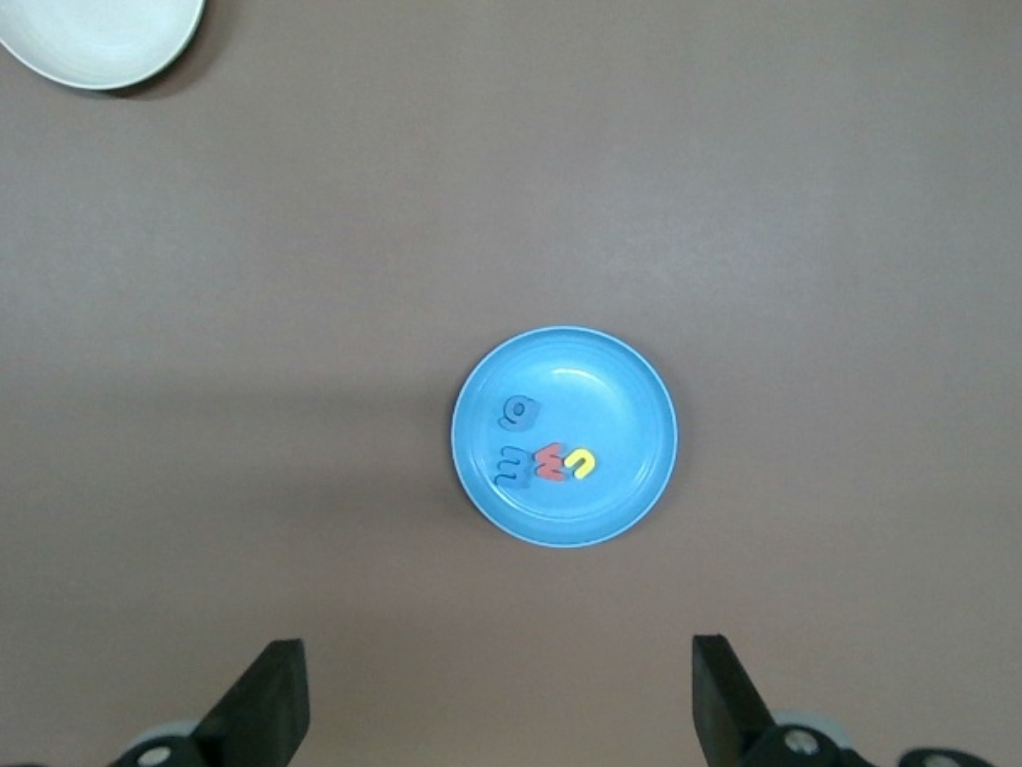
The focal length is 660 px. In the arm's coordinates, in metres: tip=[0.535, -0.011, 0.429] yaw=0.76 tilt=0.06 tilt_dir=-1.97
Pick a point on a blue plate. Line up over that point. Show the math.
Blue plate: pixel (565, 414)
Going straight down, the gripper lands at: (552, 409)
Gap right in the image ≈ 0.011 m
Gap up in the image ≈ -0.005 m
Image right, in the arm's axes = (cos(yaw), sin(yaw)) = (cos(0.76), sin(0.76)) = (0.725, 0.689)
Image up, in the arm's axes = (-sin(yaw), cos(yaw)) = (-0.689, 0.725)
Move = gap right × image right + gap up × image up = 0.011 × (0.725, 0.689) + (-0.005) × (-0.689, 0.725) = (0.011, 0.004) m
Goal = tip + move = (0.535, -0.011) + (0.011, 0.004) = (0.546, -0.007) m
Length of the move = √(0.011² + 0.004²) = 0.012 m
Lined up before the move (within 0.02 m)? 0.012 < 0.02, so yes
